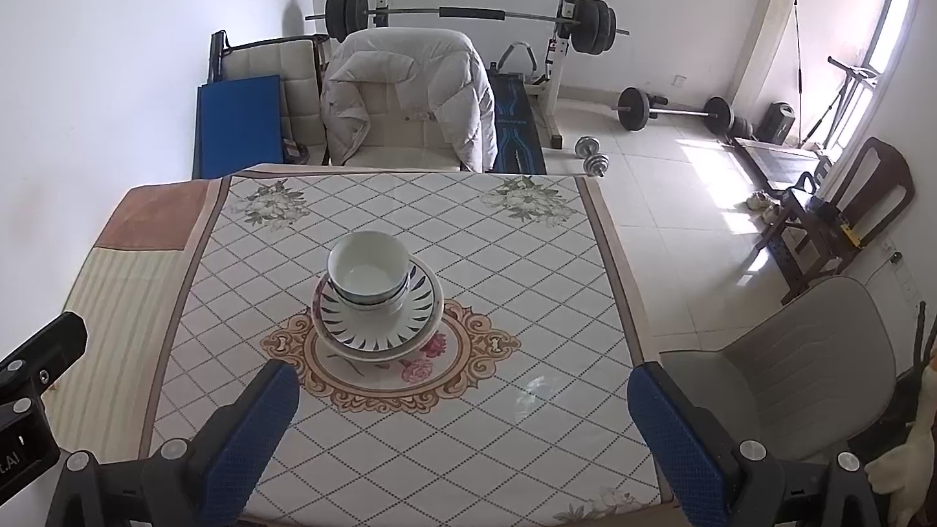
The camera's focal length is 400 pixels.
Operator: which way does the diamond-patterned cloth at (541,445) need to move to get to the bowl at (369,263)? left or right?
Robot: Left.
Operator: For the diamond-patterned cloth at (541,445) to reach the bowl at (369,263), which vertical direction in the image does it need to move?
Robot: Up.
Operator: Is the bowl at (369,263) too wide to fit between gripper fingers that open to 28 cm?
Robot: Nope.
